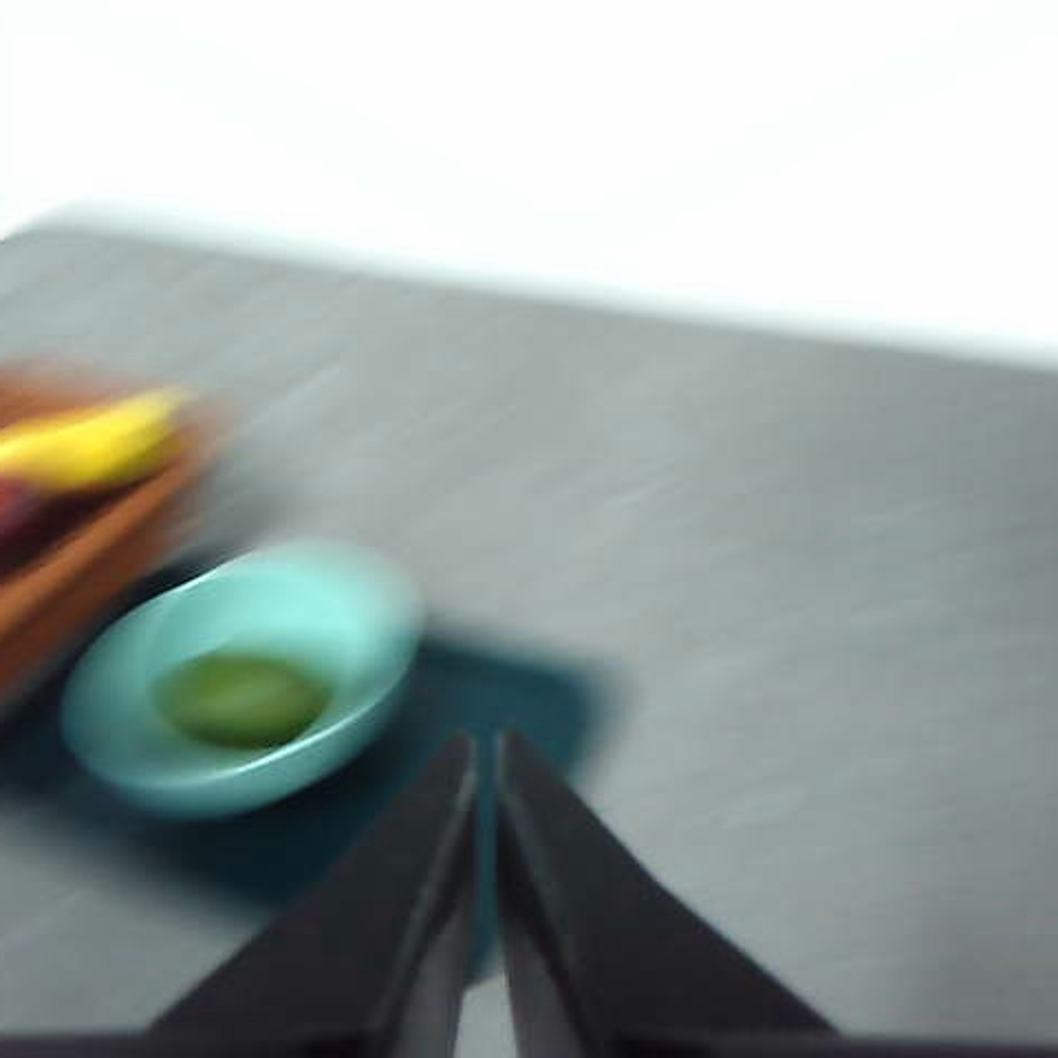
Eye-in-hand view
Checking: how far is the teal bowl from my camera right now? Roughly is fine. 46 cm
What is the true length of the teal bowl, not its size in pixels? Roughly is fine. 17 cm
